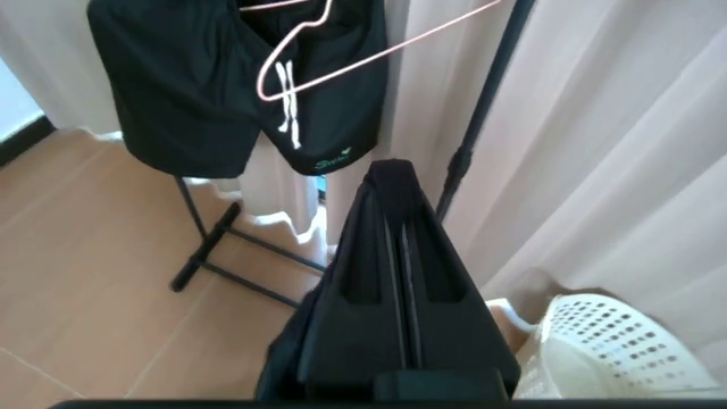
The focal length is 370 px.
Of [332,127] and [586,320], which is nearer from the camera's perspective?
[332,127]

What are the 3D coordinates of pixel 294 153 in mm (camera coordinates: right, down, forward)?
(-141, -104, 782)

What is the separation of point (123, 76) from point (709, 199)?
3.476 ft

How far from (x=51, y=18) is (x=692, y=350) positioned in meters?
2.19

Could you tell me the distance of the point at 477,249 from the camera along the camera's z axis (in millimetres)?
1176

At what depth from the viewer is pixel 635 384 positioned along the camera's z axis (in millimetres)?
1085

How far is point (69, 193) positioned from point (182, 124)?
1.20m

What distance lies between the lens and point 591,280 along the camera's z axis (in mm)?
999

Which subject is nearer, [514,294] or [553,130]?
[553,130]

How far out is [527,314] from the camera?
125.3 cm

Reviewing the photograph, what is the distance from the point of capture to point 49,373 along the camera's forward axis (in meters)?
1.08

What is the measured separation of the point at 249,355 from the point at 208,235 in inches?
18.47

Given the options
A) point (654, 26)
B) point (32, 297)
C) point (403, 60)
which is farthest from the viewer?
point (32, 297)

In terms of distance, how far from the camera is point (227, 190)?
1.50m

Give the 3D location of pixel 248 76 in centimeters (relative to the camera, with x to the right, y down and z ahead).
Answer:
(-17.4, -19.4, 56.4)

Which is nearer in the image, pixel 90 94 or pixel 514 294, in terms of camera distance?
pixel 514 294

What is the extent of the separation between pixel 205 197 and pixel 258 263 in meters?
0.39

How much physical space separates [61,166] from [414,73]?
160.3 cm

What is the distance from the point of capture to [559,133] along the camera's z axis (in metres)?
0.77

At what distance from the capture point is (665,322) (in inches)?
39.73

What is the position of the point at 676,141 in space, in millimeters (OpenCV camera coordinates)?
(555, -108, 645)

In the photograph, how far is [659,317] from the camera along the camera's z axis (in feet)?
3.31

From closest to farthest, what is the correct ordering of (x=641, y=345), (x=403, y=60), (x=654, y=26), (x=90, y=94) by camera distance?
1. (x=654, y=26)
2. (x=403, y=60)
3. (x=641, y=345)
4. (x=90, y=94)
